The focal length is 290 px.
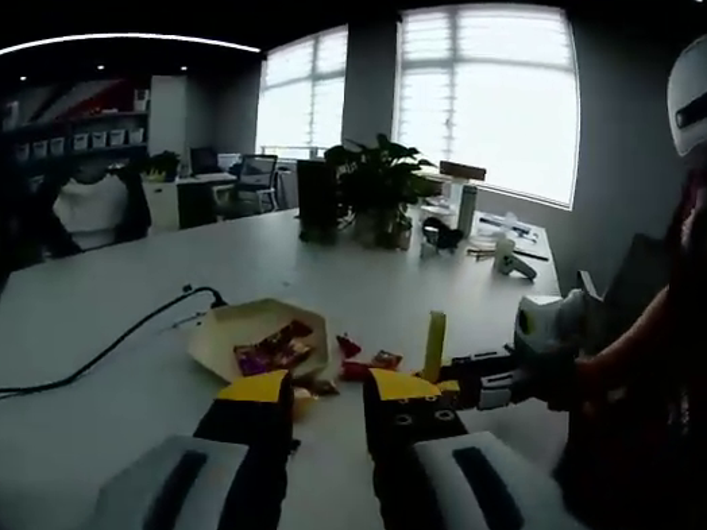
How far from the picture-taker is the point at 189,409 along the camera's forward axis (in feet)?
0.886

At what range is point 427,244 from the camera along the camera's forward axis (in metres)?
0.857

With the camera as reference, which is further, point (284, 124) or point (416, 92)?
point (284, 124)

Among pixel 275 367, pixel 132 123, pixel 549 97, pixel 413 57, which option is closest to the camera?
pixel 275 367

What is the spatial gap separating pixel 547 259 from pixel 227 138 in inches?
192.17

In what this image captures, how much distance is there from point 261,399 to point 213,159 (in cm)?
340.6

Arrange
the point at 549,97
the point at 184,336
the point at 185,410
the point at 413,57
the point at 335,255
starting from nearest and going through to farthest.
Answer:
the point at 185,410
the point at 184,336
the point at 335,255
the point at 549,97
the point at 413,57

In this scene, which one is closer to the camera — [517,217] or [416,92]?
[517,217]

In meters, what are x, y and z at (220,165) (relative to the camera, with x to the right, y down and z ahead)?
(-1.601, -1.200, 3.015)

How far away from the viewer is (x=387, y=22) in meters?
2.080

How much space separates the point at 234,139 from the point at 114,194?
400.5cm

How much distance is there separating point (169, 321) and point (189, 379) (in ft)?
0.518

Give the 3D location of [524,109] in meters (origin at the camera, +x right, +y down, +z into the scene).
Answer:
(1.439, -1.227, 1.763)

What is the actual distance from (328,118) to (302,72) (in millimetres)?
827

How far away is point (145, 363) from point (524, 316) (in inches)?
19.30

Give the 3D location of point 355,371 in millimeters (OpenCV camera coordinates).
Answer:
(4, 146, 369)

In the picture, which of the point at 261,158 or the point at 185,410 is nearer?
the point at 185,410

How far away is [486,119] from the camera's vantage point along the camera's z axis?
6.539 ft

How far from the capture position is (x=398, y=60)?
2203mm

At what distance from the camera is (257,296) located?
1.811 feet

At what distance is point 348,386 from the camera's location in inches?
14.08

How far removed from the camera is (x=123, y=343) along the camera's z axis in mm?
335

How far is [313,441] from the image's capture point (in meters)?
0.267
